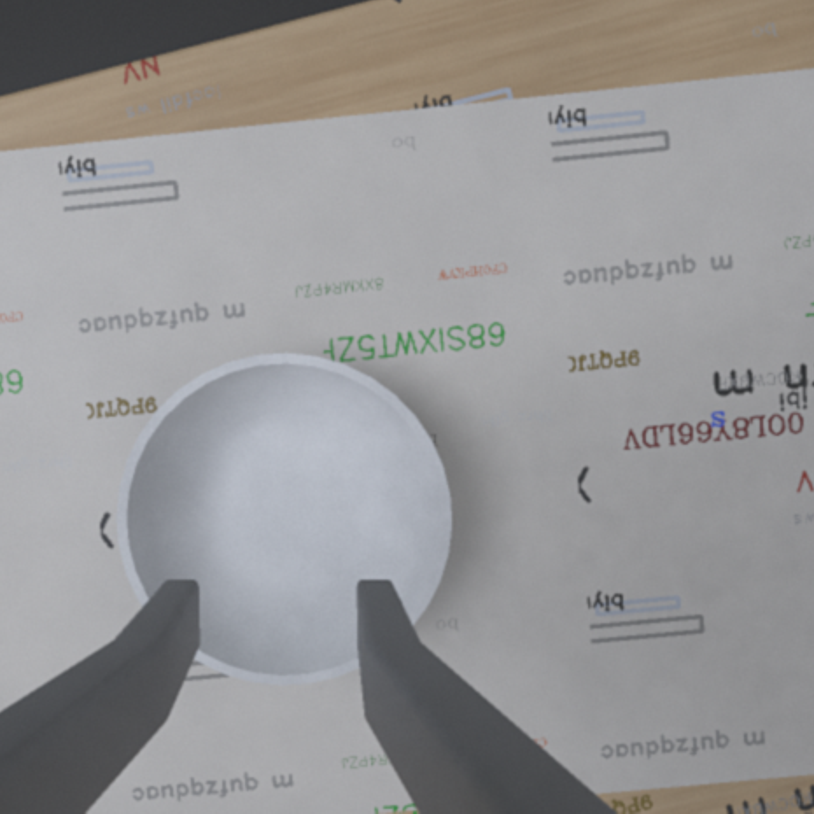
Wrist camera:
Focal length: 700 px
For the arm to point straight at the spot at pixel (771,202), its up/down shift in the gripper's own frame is 4.0 inches up.
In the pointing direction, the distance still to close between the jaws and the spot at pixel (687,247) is 4.0 inches.
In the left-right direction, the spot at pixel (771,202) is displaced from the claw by 6.2 inches right.
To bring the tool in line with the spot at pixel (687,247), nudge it right.
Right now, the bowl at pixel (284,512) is 3.8 inches from the gripper tips.
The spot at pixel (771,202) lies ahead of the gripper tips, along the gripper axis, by 4.0 inches.
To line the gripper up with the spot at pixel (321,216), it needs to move 0.3 inches right.
